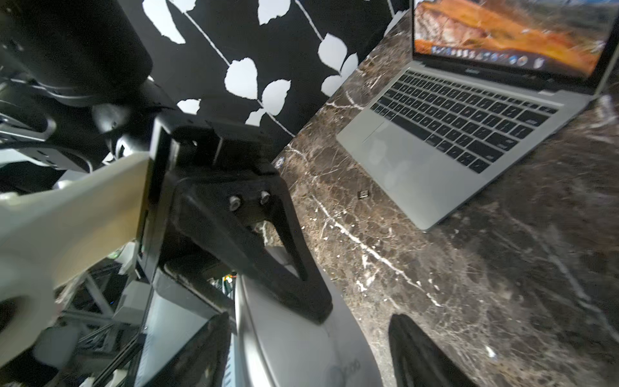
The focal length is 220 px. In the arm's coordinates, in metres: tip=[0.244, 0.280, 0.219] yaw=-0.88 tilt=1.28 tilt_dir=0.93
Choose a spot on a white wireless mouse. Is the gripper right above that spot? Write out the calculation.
White wireless mouse: at (301, 355)
Spot straight below the gripper: (308, 322)
Error right in the image ≈ 0.002 m
Error up in the image ≈ -0.012 m
Image right, in the arm's axes = (cos(yaw), sin(yaw)) = (cos(-0.88), sin(-0.88)) = (0.637, -0.771)
Image up, in the arm's axes = (-sin(yaw), cos(yaw)) = (0.771, 0.637)
Move = error right · image right + error up · image up = 0.002 · (0.637, -0.771) + (-0.012) · (0.771, 0.637) = (-0.008, -0.009) m
New position = tip + move = (0.244, 0.280) + (-0.008, -0.009) = (0.236, 0.271) m
Distance to move = √((-0.008)² + (-0.009)²) = 0.012 m
Lined up (within 0.02 m)? 0.012 < 0.02, so yes
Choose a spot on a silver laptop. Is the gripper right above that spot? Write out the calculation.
Silver laptop: at (452, 133)
Spot straight below the gripper: (308, 322)
Error right in the image ≈ 0.121 m
Error up in the image ≈ 0.254 m
Image right, in the arm's axes = (cos(yaw), sin(yaw)) = (cos(-0.88), sin(-0.88)) = (0.637, -0.771)
Image up, in the arm's axes = (-sin(yaw), cos(yaw)) = (0.771, 0.637)
Move = error right · image right + error up · image up = 0.121 · (0.637, -0.771) + 0.254 · (0.771, 0.637) = (0.273, 0.069) m
New position = tip + move = (0.244, 0.280) + (0.273, 0.069) = (0.517, 0.349) m
Distance to move = √(0.273² + 0.069²) = 0.282 m
Lined up (within 0.02 m)? 0.282 ≥ 0.02, so no
